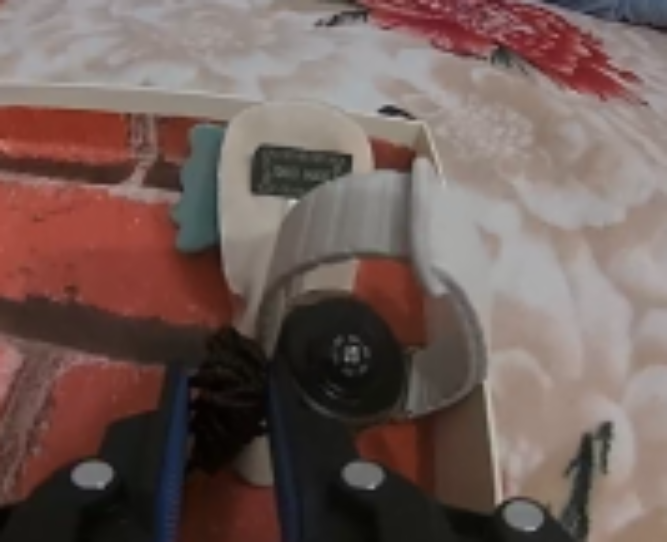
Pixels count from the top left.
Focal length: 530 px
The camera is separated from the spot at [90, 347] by 15.0 cm.
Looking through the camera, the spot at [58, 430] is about 12.9 cm away.
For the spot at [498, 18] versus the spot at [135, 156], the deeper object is the spot at [498, 18].
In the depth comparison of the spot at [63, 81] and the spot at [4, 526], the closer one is the spot at [4, 526].
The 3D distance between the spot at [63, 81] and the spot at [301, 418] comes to 26.3 cm.
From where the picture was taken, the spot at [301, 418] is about 9.6 cm away.
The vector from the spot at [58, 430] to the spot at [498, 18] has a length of 48.1 cm.
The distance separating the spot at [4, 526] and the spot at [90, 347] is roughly 9.2 cm.
